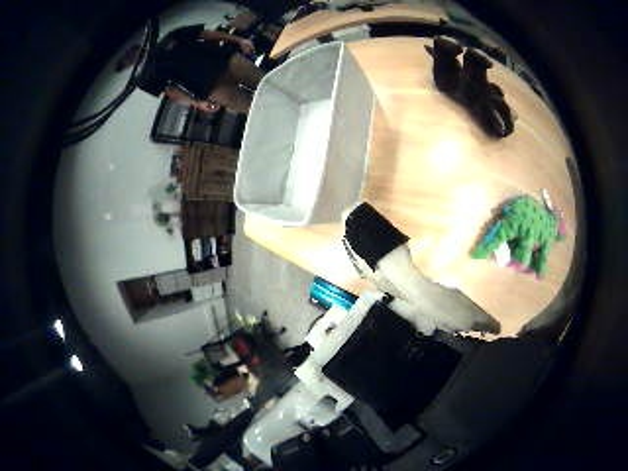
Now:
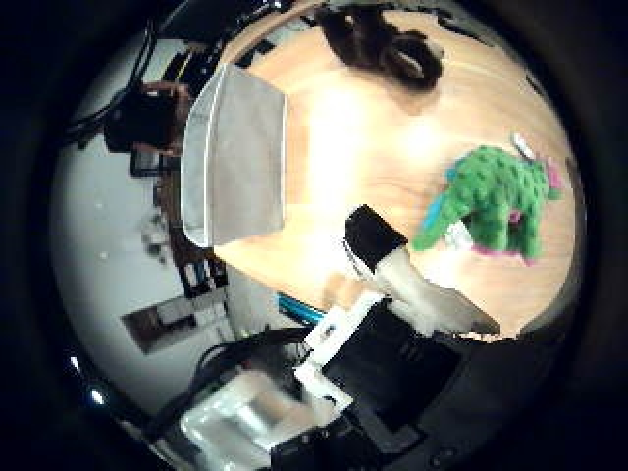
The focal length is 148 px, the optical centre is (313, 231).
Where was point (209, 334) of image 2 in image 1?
[202, 311]
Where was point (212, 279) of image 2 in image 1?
[217, 257]
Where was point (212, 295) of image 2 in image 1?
[214, 273]
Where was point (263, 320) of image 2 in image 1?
[262, 306]
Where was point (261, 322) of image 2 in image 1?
[259, 308]
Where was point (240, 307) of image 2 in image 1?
[239, 289]
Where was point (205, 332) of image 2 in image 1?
[199, 309]
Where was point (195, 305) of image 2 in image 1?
[194, 280]
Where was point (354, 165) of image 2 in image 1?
[437, 180]
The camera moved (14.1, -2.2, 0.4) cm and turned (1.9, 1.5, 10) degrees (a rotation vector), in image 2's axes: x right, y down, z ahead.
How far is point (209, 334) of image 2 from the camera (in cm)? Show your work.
In image 1: (202, 311)
Lens distortion: too large to triangulate
Depth ≈ 231.3 cm
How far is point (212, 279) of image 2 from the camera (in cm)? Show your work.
In image 1: (217, 257)
Lens distortion: too large to triangulate
Depth ≈ 226.9 cm
